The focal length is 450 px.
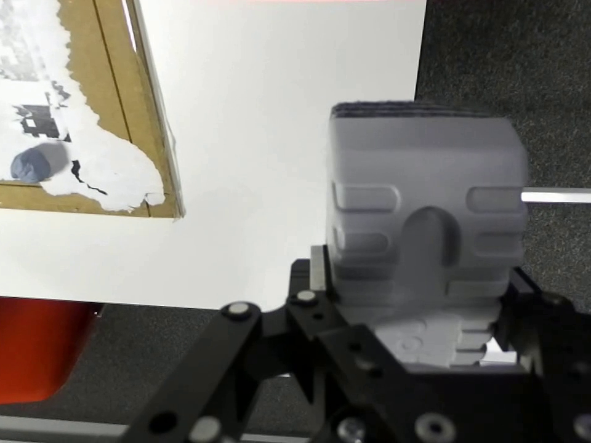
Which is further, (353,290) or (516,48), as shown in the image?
(516,48)

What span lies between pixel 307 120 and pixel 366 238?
21.9 cm

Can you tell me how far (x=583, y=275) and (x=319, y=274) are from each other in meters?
1.423

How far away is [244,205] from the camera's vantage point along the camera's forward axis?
38.2 centimetres

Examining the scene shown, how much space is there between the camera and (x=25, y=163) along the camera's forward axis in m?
0.358

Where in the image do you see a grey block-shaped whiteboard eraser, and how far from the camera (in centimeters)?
(425, 160), 11.7 centimeters

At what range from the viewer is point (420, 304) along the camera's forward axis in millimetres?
135

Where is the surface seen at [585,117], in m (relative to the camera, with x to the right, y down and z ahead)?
(0.681, -0.244, 1.008)

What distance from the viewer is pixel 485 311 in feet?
0.445

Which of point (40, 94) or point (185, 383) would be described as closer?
point (185, 383)

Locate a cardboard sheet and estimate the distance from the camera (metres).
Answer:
[111,80], 0.332 metres

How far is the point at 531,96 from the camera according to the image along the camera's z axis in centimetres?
100.1

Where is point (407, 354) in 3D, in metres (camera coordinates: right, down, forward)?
(0.037, 0.043, 0.144)

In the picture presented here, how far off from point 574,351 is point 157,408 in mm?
88

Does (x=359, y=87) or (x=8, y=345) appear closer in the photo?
(x=359, y=87)

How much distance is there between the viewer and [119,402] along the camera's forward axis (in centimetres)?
204.8

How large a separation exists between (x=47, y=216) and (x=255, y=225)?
0.623ft

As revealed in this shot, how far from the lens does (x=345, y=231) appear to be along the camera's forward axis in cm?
12.5

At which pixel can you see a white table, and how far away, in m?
(276, 123), 0.334 m

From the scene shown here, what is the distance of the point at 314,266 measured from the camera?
14.6 cm
